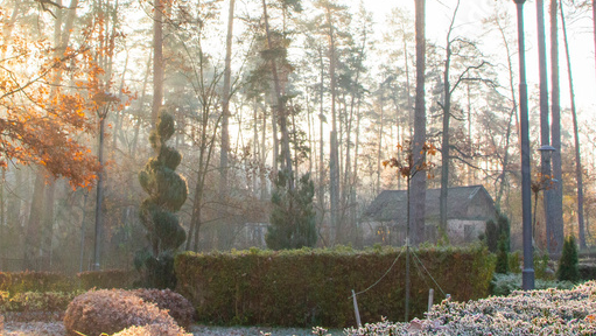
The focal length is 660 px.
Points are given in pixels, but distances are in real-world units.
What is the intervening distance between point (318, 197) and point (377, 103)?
9.11m

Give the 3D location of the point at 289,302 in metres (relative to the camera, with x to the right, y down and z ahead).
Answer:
(-0.18, 2.36, 11.84)

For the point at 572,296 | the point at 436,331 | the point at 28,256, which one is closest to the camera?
the point at 436,331

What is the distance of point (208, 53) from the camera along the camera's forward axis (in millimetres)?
22665

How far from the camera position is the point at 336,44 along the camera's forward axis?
31.1 metres

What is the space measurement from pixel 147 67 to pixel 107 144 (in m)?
5.96

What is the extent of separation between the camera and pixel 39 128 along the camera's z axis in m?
12.3

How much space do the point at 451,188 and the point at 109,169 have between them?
59.6 ft

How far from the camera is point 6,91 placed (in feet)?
39.3

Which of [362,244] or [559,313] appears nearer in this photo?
[559,313]

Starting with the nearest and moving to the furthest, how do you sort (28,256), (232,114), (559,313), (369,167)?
(559,313)
(28,256)
(232,114)
(369,167)

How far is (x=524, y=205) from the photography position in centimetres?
901

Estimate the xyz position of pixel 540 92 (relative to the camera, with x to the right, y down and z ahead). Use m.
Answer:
(7.29, -2.34, 21.43)

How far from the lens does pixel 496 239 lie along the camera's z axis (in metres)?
19.1

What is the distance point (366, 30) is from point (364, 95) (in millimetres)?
4103

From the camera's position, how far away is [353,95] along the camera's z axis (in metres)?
33.8

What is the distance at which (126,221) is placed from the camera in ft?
80.0

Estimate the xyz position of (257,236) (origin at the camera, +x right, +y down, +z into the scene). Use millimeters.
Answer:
(-1800, 2895, 28413)

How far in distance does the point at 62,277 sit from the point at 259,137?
2489cm

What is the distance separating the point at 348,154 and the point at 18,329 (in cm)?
2695

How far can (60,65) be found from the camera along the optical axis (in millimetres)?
12450

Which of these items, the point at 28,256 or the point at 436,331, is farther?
the point at 28,256
